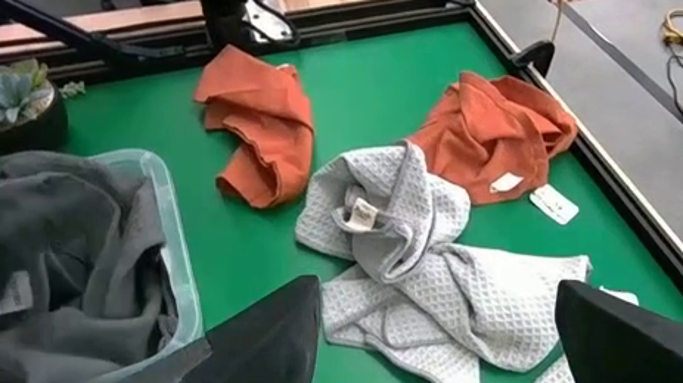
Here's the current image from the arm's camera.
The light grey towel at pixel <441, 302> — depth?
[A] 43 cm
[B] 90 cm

A

